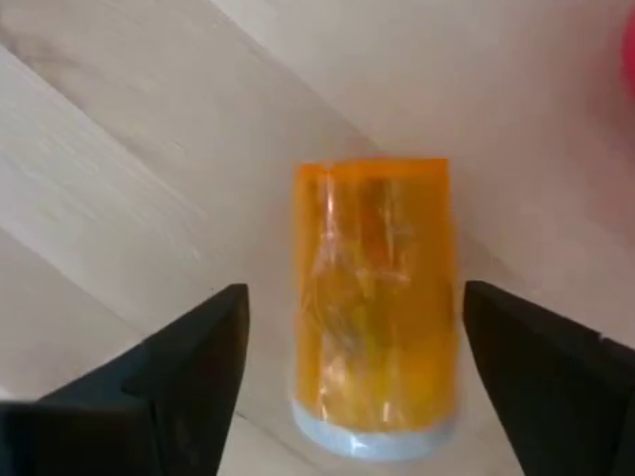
By my estimate, the orange medicine bottle is 10.1 cm from the camera.
